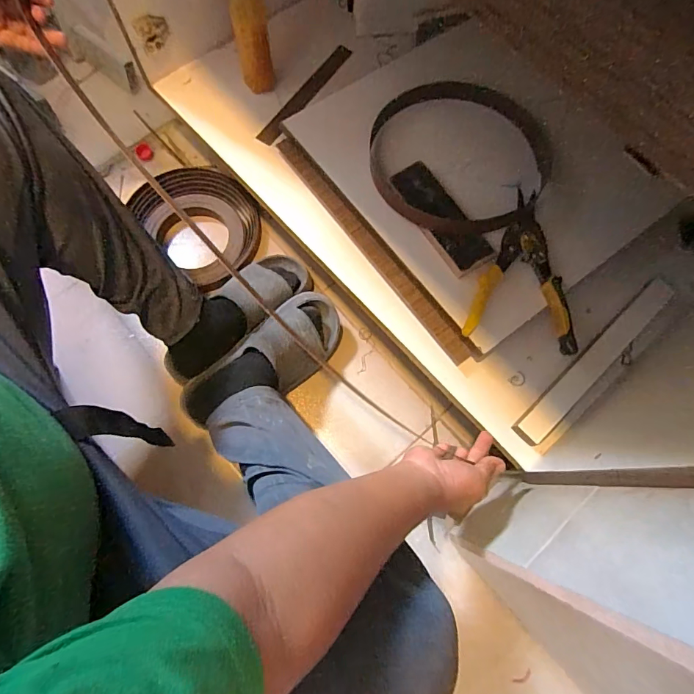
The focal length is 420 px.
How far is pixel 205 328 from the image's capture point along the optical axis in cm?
65.9

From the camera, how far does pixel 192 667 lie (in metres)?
0.188

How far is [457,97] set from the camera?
669 millimetres

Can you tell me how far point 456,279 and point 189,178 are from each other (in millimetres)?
534

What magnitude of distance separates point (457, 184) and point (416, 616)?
1.779 feet

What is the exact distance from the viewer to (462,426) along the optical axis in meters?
0.693

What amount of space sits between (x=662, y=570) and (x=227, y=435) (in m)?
0.462

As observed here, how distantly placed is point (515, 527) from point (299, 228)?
21.89 inches

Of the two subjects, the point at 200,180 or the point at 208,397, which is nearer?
the point at 208,397

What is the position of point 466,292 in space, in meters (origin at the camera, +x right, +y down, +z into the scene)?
(0.158, -0.072, 0.560)

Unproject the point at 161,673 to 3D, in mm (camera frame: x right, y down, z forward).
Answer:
(-79, 139, 177)

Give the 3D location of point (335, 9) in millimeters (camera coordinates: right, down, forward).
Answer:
(-20, -586, 740)

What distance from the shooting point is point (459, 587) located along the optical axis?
625 millimetres

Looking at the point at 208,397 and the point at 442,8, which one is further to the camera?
the point at 442,8

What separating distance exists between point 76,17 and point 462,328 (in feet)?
2.982

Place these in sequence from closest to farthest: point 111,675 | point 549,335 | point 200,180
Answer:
1. point 111,675
2. point 549,335
3. point 200,180

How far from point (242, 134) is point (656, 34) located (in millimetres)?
606

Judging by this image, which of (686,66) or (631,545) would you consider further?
(686,66)

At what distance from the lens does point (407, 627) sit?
1.142 feet

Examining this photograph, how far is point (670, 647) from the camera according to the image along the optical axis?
0.223 metres

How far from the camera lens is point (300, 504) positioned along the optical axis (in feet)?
1.067

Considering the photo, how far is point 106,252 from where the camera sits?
49.5 cm

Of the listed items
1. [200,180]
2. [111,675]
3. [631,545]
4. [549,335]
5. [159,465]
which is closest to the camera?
[111,675]
